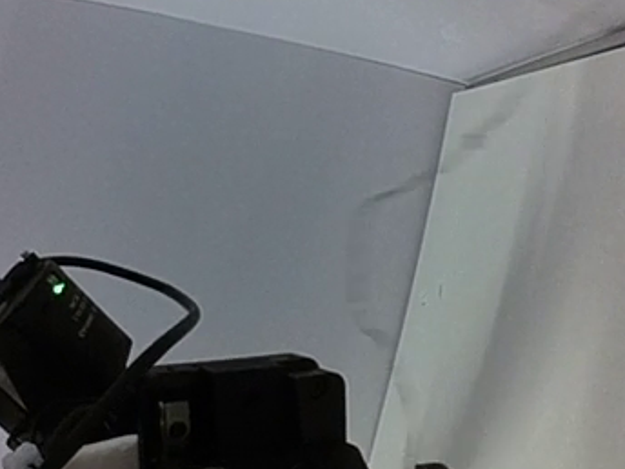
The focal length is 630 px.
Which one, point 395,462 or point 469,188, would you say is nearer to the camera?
point 469,188

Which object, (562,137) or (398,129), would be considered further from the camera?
(398,129)

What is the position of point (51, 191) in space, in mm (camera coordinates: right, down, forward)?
(-276, -41, 621)

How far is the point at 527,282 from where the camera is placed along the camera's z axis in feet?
1.323

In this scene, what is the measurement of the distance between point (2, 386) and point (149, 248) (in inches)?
16.22

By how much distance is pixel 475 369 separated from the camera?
462 millimetres

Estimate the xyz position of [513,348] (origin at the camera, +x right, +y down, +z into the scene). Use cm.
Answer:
(13.5, 7.9, 40.6)

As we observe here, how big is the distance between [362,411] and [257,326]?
0.154 metres

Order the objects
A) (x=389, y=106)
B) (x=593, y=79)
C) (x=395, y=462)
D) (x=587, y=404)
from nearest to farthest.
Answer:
1. (x=587, y=404)
2. (x=593, y=79)
3. (x=395, y=462)
4. (x=389, y=106)

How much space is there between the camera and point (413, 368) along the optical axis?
608 millimetres

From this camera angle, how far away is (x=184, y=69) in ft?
2.038

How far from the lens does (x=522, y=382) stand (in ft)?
1.263

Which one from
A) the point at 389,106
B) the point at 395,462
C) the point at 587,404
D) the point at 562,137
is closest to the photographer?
the point at 587,404

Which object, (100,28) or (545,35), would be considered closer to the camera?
(545,35)

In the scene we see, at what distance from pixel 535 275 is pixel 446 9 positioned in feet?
0.645

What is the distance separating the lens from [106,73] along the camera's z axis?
2.010 ft

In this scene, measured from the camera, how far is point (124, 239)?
63.5 centimetres

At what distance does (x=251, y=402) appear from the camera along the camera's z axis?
20.5 centimetres

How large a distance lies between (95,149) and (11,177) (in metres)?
0.100

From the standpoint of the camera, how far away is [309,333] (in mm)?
668

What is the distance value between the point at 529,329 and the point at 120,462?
28.8 cm

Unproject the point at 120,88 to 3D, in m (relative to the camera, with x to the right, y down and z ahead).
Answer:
(-0.200, -0.149, 0.616)

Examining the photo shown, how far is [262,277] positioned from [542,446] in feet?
1.232
